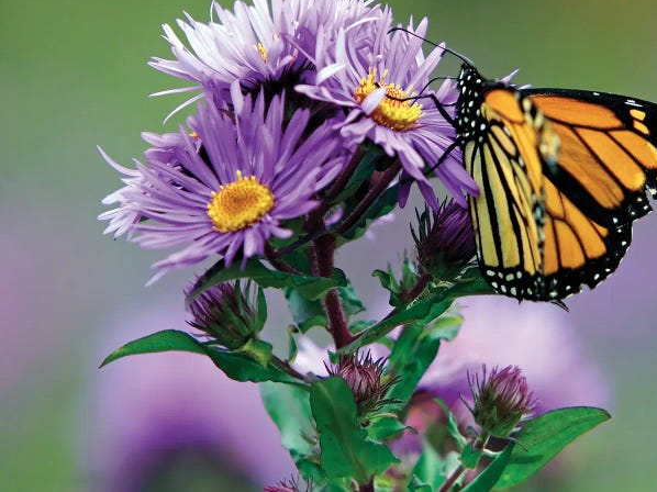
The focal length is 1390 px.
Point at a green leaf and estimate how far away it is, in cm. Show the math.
Location: (214, 354)
Edge pixels: (115, 349), (304, 384)
Size in the image = sqrt((304 - 115)^2 + (384 - 349)^2) = 192 px
Actual size: about 3.4 cm
Distance from the camera = focal length * actual size / size in the image = 1390 * 3.4 / 192 = 24.6 cm
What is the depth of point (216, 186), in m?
0.249
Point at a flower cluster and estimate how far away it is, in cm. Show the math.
Location: (285, 122)
Edge pixels: (107, 227), (423, 33)
Size in the image = sqrt((423 - 107)^2 + (227 - 33)^2) = 371 px
Actual size: about 6.6 cm
Distance from the camera = focal length * actual size / size in the image = 1390 * 6.6 / 371 = 24.7 cm
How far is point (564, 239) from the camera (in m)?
0.261
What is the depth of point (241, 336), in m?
0.247
